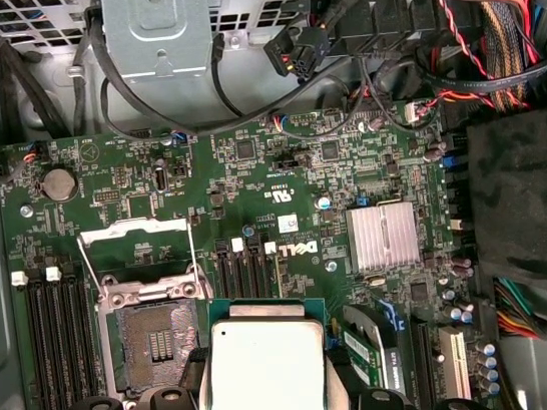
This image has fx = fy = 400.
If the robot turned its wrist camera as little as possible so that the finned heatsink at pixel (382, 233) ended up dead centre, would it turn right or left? Right
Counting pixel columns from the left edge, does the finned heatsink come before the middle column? No
